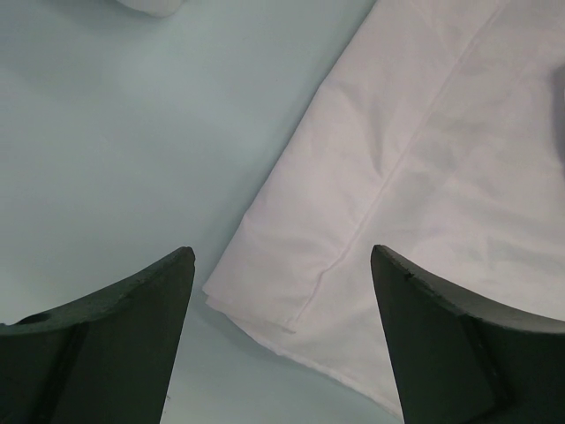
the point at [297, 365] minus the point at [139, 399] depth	19.9 cm
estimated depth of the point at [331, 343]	27.7 cm
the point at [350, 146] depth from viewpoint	27.1 cm
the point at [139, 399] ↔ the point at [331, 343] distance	20.5 cm
